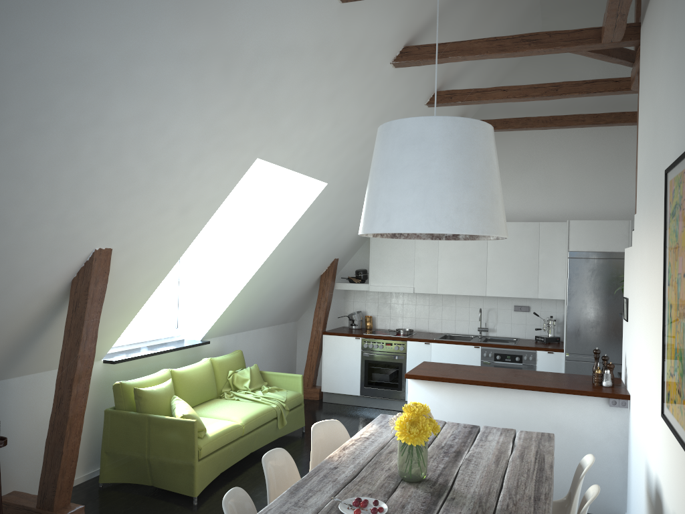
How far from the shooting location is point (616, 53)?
473 centimetres

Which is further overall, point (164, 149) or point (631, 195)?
point (631, 195)

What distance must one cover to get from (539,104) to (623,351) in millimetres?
3801

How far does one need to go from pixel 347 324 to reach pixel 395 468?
5.32 m

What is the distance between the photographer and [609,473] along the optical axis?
14.4 feet

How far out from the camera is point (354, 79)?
4695mm

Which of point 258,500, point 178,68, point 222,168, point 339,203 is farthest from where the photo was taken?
point 339,203

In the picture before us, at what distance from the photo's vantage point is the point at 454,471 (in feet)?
9.80

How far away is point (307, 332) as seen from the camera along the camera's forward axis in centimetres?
854

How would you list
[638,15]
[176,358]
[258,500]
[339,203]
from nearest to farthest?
1. [258,500]
2. [638,15]
3. [176,358]
4. [339,203]

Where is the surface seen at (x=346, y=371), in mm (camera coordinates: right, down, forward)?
(47, 1457, 7532)

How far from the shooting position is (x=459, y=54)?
4750 millimetres

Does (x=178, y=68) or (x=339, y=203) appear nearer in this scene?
(x=178, y=68)

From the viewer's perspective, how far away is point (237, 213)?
6147 millimetres

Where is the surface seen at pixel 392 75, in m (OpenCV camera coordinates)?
(0.43, -1.58, 5.15)

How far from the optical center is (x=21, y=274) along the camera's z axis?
343cm

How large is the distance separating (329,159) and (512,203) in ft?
10.3

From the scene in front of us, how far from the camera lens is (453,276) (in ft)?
24.2

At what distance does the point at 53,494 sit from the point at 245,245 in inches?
116

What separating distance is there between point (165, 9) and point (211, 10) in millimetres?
289

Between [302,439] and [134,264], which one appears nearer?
[134,264]

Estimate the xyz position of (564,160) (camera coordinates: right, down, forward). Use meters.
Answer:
(2.76, -1.20, 7.38)

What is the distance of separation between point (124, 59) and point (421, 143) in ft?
4.93
